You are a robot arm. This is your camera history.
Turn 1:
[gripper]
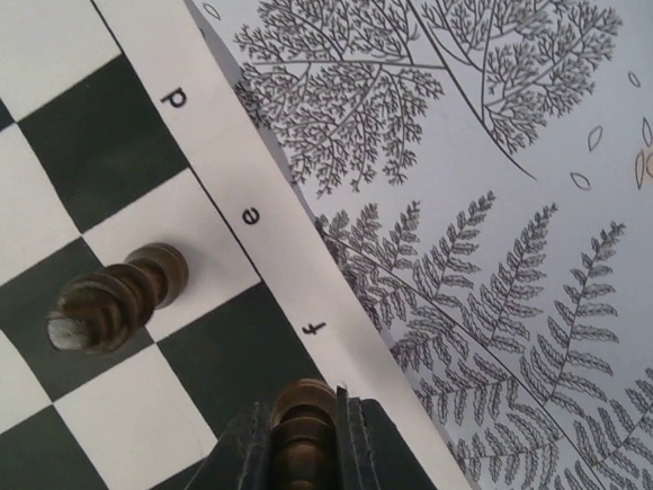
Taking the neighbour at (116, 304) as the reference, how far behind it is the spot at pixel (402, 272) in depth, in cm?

4.9

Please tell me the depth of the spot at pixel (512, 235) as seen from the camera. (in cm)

14.0

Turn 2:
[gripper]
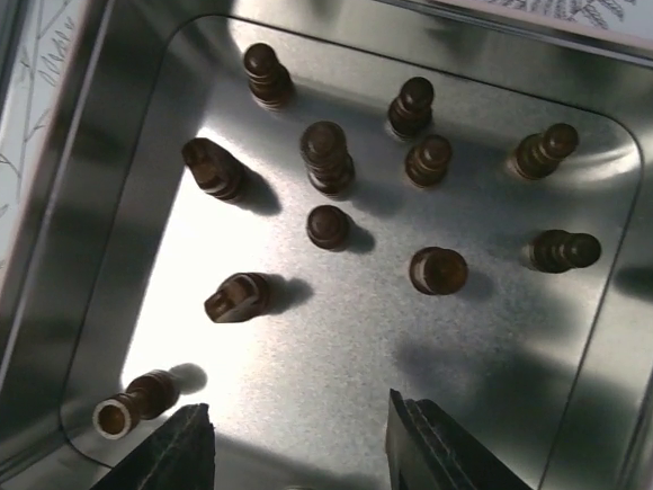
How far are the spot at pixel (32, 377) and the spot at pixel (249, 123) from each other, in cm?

11.9

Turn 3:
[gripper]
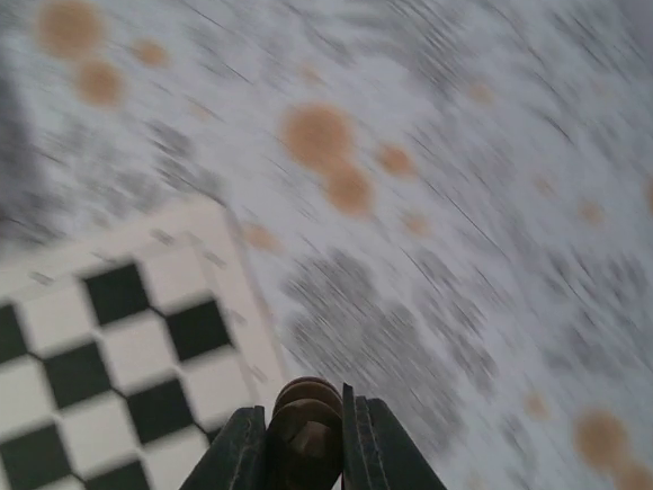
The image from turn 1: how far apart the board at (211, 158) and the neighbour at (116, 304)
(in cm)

5.6

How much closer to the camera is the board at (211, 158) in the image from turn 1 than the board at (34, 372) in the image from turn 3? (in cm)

13.6

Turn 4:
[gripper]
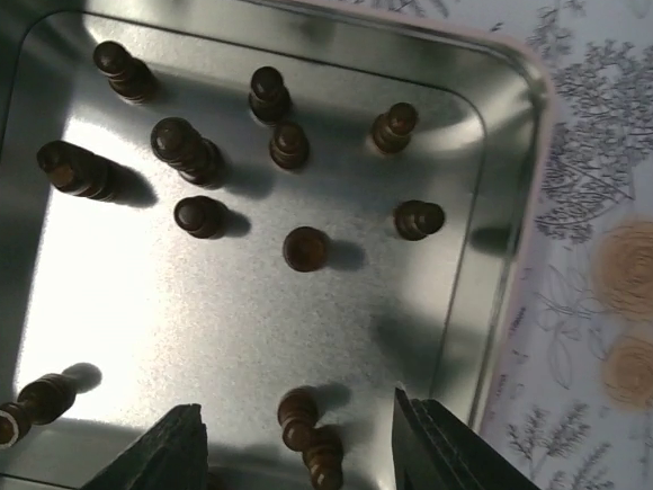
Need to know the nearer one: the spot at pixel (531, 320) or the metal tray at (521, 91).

metal tray at (521, 91)

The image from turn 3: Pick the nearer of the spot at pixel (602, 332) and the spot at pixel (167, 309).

spot at pixel (167, 309)

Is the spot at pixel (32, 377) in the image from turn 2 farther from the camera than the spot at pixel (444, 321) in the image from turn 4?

no

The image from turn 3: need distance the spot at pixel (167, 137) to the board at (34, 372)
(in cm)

16.1

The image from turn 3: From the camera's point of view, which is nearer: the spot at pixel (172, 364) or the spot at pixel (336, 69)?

spot at pixel (172, 364)

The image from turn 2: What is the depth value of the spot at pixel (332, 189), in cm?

17.2

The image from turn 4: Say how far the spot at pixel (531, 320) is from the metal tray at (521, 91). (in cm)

9.2

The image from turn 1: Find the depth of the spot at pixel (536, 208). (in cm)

13.9

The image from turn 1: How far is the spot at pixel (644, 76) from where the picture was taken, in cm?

13.7

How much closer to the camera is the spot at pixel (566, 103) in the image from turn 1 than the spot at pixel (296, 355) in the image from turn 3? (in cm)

16.3

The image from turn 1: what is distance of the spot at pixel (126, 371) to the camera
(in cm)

13.8

